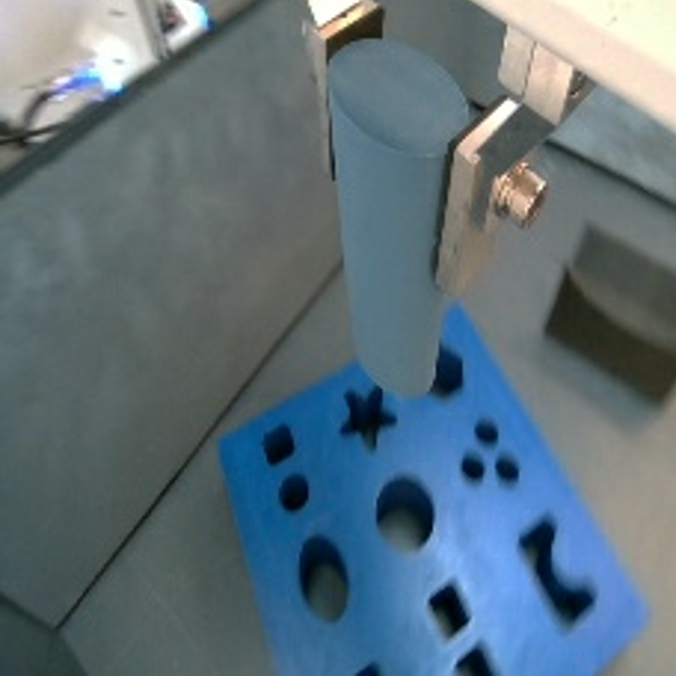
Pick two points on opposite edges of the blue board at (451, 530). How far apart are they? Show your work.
Physical size ≈ 22.5 cm
Edges: (269, 632), (559, 471)
Apparent size = sqrt((559 - 269)^2 + (632 - 471)^2) = 332 px
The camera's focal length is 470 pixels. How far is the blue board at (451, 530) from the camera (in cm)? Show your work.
Depth = focal length * physical size / apparent size = 470 * 22.5 / 332 = 31.9 cm
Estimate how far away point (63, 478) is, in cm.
34.8
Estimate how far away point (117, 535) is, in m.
0.368
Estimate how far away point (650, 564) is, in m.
0.366
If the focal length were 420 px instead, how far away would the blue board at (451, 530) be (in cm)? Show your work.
Depth = focal length * physical size / apparent size = 420 * 22.5 / 332 = 28.5 cm
